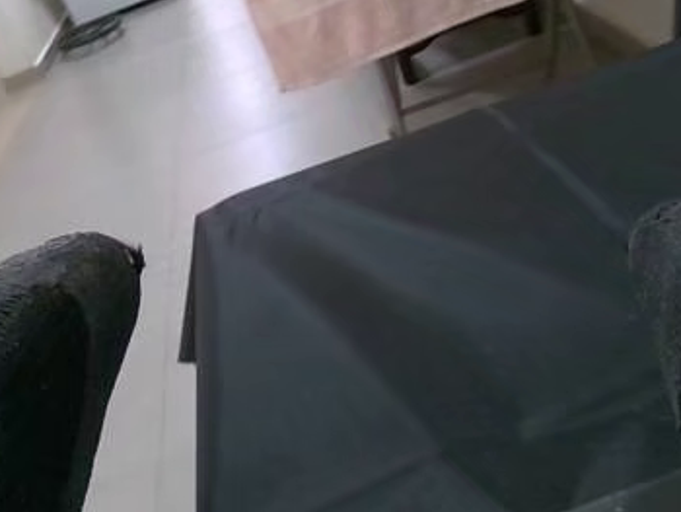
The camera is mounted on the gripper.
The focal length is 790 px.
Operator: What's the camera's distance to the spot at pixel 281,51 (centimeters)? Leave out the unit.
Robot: 91.5
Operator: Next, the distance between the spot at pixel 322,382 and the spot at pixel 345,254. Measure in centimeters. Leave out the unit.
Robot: 6.4
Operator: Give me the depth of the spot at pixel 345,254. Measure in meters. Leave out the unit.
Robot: 0.299
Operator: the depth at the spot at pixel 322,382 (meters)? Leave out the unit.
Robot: 0.249
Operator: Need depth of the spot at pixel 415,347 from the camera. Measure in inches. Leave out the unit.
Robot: 9.9
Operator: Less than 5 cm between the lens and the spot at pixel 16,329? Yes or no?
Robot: No
